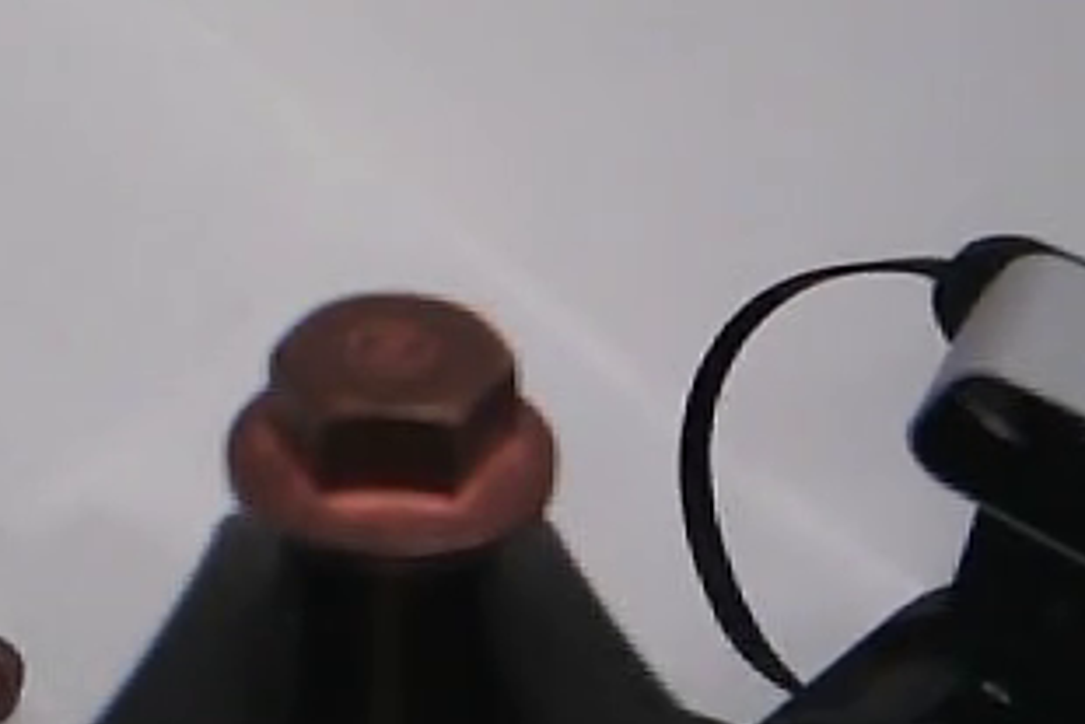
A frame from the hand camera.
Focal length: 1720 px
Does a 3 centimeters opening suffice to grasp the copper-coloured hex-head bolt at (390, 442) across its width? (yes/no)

Yes

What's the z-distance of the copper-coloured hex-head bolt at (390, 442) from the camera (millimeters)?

Its depth is about 95 millimeters.

